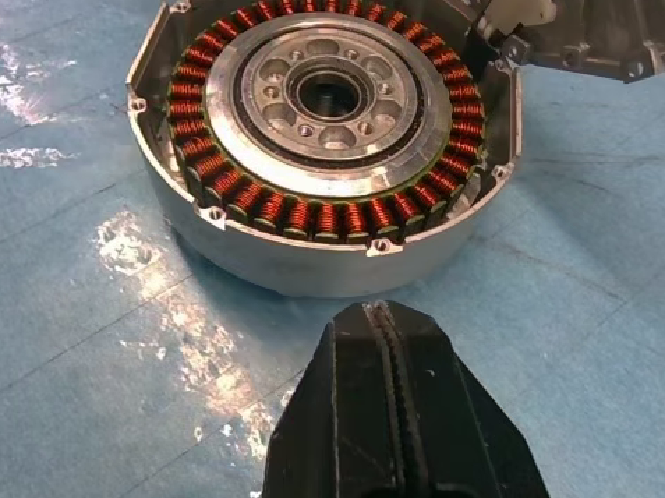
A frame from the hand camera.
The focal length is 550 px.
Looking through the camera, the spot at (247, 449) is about 122 mm away.
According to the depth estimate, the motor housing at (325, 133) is 132 mm from the camera.
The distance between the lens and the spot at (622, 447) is 131 mm.
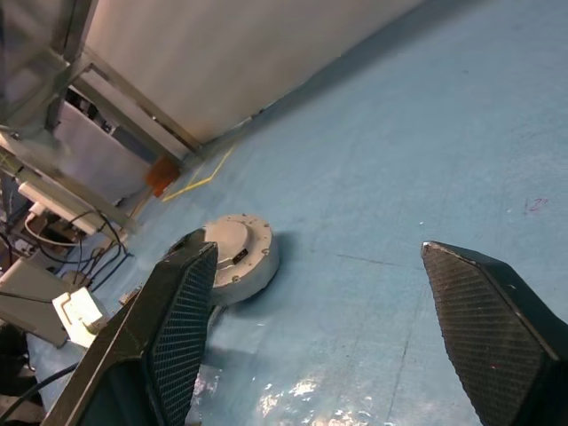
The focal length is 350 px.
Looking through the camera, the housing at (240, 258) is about 300 mm away.
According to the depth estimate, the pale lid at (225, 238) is 319 mm from the camera.
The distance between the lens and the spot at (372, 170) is 315 mm.
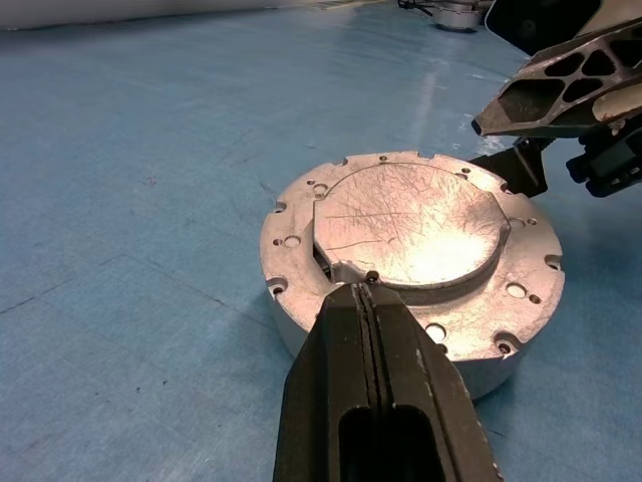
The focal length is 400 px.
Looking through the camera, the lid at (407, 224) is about 121 mm away.
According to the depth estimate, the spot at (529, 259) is 118 mm from the camera.
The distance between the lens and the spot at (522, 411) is 122 mm.
